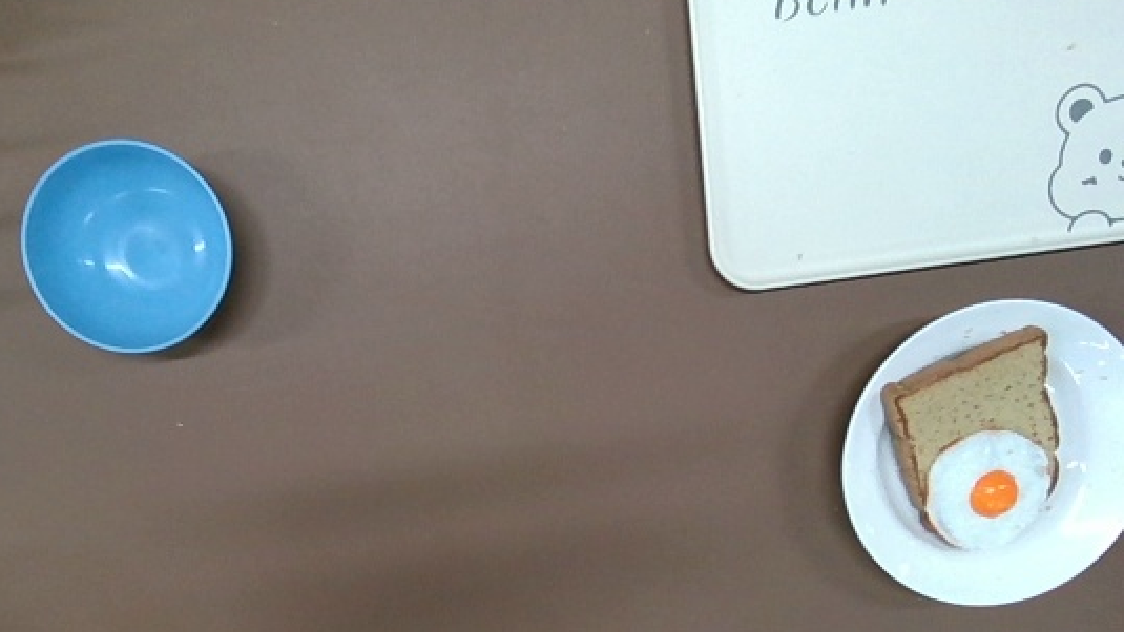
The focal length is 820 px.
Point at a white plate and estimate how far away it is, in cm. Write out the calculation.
Pixel: (1078, 525)
Opposite edges: (983, 305), (983, 603)
Span in the image = 603 - 305 = 298 px
Physical span ≈ 22.4 cm
Depth = focal length · physical span / span in the image = 820 · 22.4 / 298 = 61.6 cm
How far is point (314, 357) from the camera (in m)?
0.585
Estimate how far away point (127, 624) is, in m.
0.617
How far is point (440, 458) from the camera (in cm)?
59.9
